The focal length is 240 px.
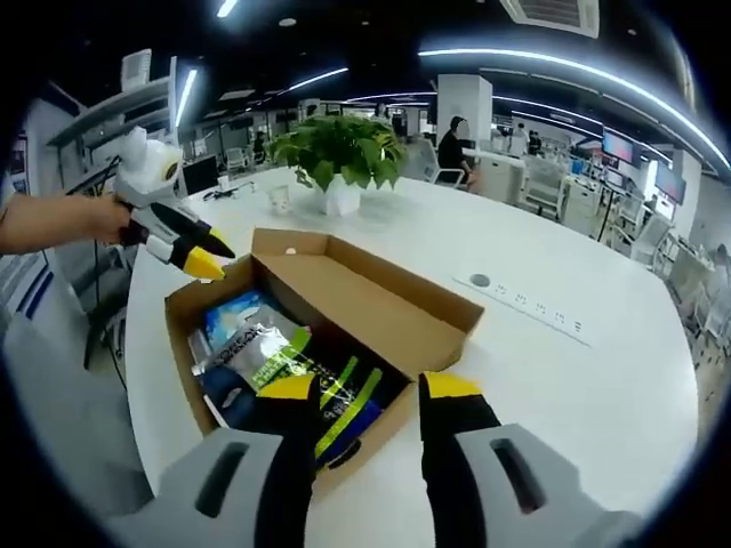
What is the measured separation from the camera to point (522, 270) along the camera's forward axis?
43.8 cm

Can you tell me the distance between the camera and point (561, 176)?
191.4cm

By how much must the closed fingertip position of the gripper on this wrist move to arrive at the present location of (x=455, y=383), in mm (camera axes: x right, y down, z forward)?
(25, -9, -41)

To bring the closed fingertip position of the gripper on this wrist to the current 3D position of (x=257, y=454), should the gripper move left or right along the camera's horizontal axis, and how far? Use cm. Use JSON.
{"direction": "left", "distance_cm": 4.2}

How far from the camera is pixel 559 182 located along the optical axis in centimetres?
195.3

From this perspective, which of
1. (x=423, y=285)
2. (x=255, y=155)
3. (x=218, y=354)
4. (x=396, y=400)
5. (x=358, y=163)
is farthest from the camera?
(x=255, y=155)

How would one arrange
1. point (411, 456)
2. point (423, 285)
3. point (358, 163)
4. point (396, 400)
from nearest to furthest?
point (396, 400), point (411, 456), point (423, 285), point (358, 163)

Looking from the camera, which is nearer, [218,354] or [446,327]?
[218,354]

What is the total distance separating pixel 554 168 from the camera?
6.423 feet

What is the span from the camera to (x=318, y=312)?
0.760ft

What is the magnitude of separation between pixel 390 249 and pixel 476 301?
0.727 feet

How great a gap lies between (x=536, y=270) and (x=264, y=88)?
6.622m

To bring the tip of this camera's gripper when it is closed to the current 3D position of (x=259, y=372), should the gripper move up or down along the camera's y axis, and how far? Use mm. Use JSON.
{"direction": "down", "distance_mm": 36}

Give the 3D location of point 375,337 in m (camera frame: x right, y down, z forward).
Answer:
(0.008, 0.061, 0.213)

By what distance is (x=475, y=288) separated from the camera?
1.298 ft

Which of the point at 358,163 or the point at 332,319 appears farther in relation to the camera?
the point at 358,163

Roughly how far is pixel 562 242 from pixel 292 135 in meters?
0.845

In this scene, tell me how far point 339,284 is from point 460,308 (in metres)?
0.164

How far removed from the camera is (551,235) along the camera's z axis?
0.591 metres

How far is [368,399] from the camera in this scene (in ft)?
0.544

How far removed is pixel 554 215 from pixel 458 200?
2.317 meters

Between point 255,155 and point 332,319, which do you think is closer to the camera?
point 332,319

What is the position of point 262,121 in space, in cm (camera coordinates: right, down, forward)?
(-286.2, -409.6, 526.4)

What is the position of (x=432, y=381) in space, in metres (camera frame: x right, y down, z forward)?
(0.028, 0.047, 0.090)

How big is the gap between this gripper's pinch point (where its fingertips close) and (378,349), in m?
0.066

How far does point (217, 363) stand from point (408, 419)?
7.99 inches

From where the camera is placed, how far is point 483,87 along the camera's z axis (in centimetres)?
368.2
